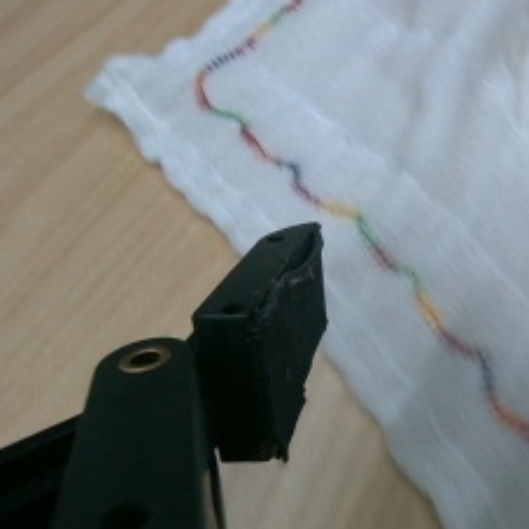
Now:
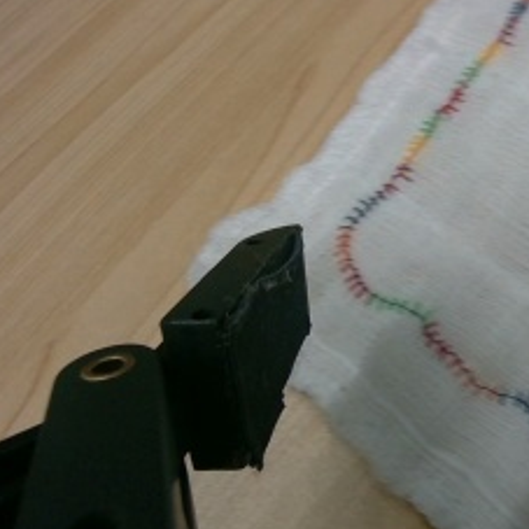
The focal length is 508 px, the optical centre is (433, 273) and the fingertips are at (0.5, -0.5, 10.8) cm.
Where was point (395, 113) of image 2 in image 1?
[252, 11]
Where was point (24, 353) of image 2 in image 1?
out of view
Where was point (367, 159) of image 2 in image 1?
[227, 35]
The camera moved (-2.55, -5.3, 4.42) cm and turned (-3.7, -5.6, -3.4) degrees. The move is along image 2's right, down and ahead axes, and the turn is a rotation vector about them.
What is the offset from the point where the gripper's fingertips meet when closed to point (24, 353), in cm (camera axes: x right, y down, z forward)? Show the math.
Match in image 1: out of view, so can't triangulate
Depth by eye ≈ 13.9 cm
Right of the camera = (x − centre x) × depth / focal length = (24 − 433) × 13.9 / 508 = -11.2 cm
Down from the camera = (y − centre y) × depth / focal length = (353 − 273) × 13.9 / 508 = 2.2 cm
From the fingertips = (right, down, depth) − fingertips = (-11.2, 2.2, 13.9) − (0.5, -0.5, 10.8) = (-11.7, 2.7, 3.1) cm
Between the fingers? no
